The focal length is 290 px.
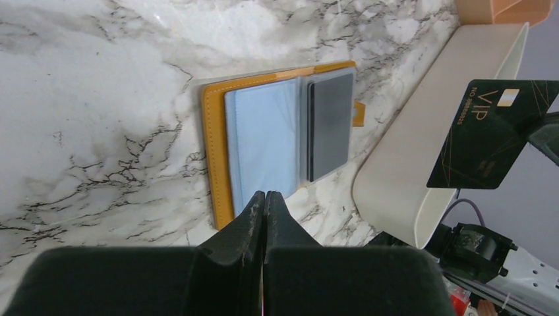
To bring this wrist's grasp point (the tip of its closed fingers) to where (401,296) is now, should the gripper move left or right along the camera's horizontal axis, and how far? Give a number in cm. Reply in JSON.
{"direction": "right", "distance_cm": 2.0}

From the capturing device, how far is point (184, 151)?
16.8 cm

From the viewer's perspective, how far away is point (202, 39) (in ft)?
0.509

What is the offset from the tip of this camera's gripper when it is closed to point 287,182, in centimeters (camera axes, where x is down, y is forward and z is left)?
(-0.2, 8.4, -1.2)

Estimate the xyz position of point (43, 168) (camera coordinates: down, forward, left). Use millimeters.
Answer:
(3, 123, 104)

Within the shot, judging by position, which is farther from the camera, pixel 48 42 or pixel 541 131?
pixel 541 131

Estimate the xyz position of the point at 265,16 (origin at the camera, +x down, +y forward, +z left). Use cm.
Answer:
(-9.1, 17.9, 1.1)

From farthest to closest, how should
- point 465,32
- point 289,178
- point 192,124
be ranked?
point 465,32 → point 289,178 → point 192,124

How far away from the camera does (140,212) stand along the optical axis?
0.160 metres

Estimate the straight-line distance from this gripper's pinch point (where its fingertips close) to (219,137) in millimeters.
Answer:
53

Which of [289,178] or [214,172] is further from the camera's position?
[289,178]

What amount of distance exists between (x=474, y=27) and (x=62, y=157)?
0.493 m

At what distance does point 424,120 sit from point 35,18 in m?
0.350

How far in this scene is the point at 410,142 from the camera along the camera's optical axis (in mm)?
325

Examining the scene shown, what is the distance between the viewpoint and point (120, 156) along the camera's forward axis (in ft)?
0.472

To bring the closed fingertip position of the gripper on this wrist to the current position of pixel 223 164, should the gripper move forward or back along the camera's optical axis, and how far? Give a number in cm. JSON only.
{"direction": "forward", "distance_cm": 3.5}

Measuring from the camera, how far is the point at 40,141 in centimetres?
11.9

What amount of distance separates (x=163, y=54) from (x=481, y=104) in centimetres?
18.5

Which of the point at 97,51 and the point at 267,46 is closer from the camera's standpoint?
the point at 97,51

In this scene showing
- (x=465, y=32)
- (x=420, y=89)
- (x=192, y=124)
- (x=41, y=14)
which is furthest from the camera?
(x=465, y=32)

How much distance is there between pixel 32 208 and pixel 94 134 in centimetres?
4.1

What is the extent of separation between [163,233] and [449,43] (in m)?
0.437

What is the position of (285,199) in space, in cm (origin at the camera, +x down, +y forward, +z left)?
(3.4, 25.2, -0.3)

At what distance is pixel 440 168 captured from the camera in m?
0.202

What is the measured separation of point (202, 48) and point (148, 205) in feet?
0.308

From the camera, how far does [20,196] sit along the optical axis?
120 millimetres

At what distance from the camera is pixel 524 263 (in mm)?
426
